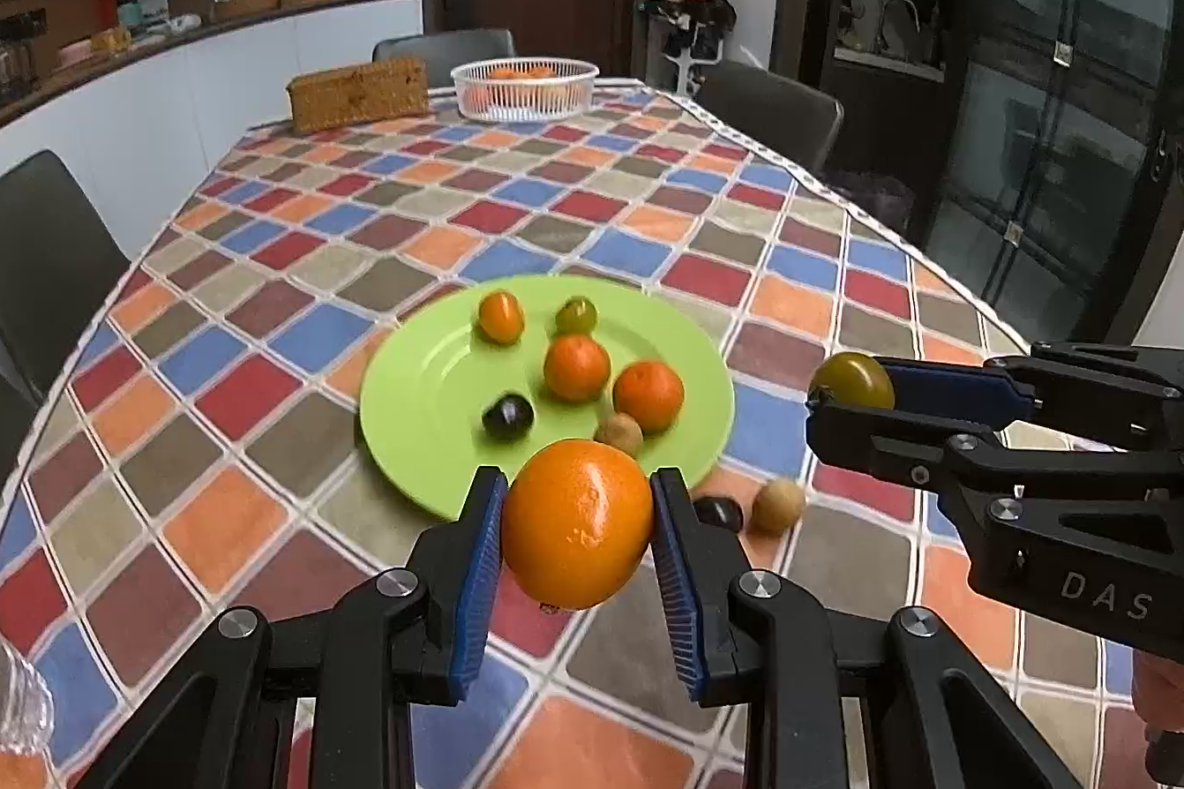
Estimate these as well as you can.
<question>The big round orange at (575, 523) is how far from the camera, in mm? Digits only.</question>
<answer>101</answer>
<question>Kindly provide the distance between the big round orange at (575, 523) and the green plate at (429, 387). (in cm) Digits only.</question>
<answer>24.0</answer>
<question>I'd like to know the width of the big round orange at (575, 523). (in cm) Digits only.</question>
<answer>3.1</answer>
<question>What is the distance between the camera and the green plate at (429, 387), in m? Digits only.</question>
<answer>0.324</answer>
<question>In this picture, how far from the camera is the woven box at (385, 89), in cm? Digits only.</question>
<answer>84.3</answer>
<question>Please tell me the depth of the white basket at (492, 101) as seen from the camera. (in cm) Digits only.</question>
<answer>83.2</answer>
